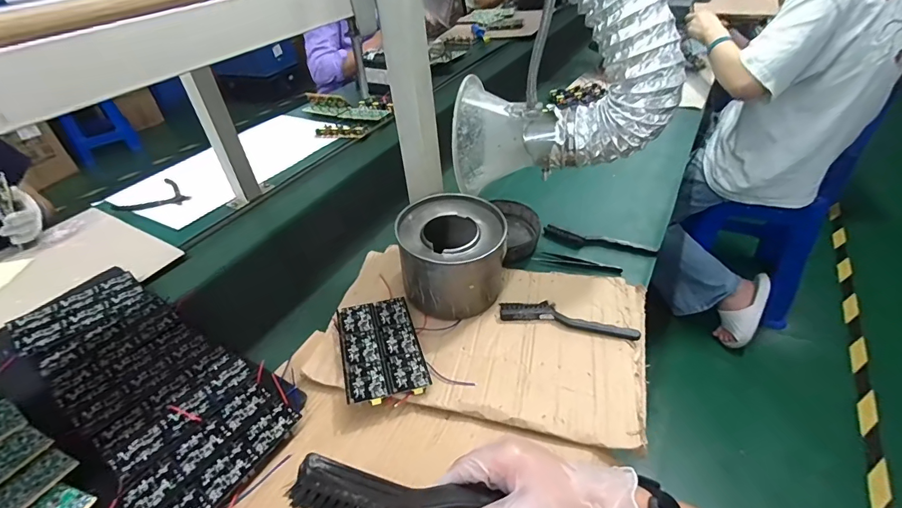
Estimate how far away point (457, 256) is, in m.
0.520
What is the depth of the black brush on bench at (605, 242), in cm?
67.2
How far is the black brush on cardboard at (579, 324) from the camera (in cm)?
54.5
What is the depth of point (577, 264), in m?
0.636
